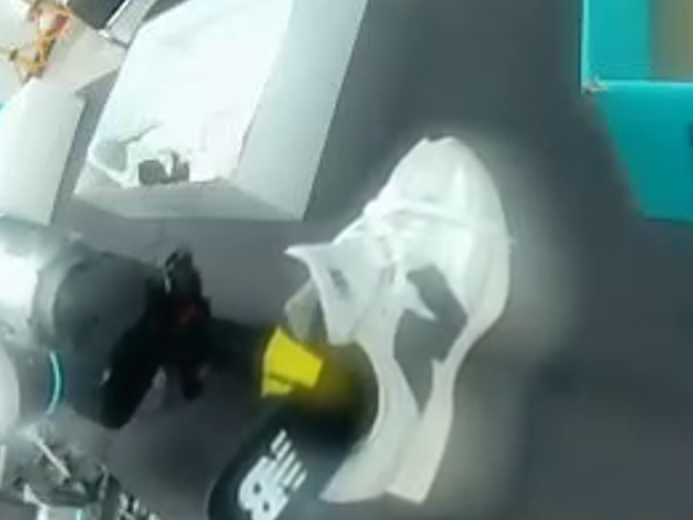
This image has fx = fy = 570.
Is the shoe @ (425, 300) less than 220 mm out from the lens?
no

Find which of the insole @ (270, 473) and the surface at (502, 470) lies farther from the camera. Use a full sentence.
Given the insole @ (270, 473) and the surface at (502, 470), the farther one from the lens is the surface at (502, 470).

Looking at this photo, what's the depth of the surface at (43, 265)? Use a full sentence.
In this image, the depth of the surface at (43, 265) is roughly 356 mm.

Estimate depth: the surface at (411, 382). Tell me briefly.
The surface at (411, 382) is at a depth of 368 mm.

